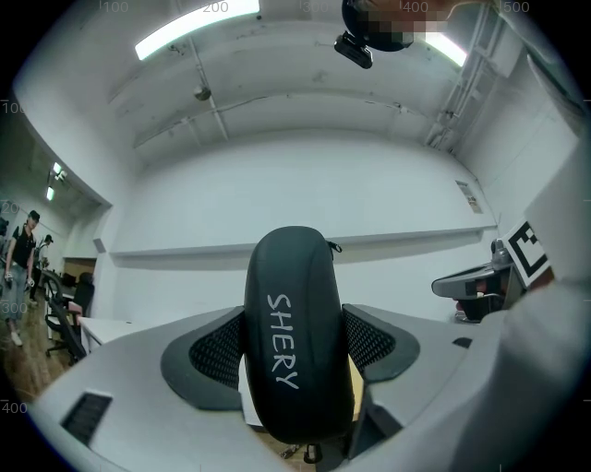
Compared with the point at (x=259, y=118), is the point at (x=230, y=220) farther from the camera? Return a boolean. false
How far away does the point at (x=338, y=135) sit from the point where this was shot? 1.537 metres
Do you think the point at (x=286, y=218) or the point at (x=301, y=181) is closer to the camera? the point at (x=286, y=218)
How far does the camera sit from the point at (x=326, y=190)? 1.123 metres
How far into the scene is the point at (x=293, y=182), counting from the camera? 1.181 metres
